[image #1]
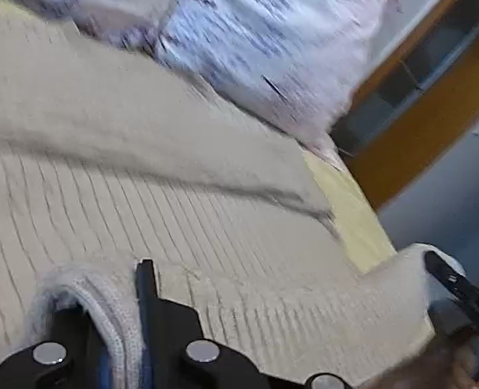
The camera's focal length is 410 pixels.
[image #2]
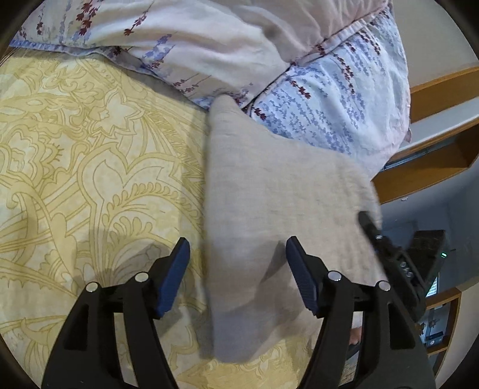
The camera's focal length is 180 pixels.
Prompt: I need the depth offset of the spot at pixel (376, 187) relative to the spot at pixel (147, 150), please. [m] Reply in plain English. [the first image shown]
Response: Behind the spot at pixel (147, 150), at a greater camera distance, sits the spot at pixel (376, 187), by 1.639 meters.

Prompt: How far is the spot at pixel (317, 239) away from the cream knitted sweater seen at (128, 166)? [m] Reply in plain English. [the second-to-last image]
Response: Measured point to point, the spot at pixel (317, 239) and the cream knitted sweater seen at (128, 166) are 0.274 meters apart.

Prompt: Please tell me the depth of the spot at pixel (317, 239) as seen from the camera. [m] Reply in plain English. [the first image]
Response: The distance from the camera to the spot at pixel (317, 239) is 0.493 meters.

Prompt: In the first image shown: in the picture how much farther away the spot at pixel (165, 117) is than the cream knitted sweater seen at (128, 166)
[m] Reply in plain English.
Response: The camera's distance to the spot at pixel (165, 117) is greater than its distance to the cream knitted sweater seen at (128, 166) by 0.101 meters.

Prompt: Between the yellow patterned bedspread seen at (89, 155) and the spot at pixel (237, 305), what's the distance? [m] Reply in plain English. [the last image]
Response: From the yellow patterned bedspread seen at (89, 155) to the spot at pixel (237, 305) it is 0.151 meters.

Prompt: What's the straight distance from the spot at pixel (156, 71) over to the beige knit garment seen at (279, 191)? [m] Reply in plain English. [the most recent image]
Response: distance from the spot at pixel (156, 71) to the beige knit garment seen at (279, 191) is roughly 0.169 meters

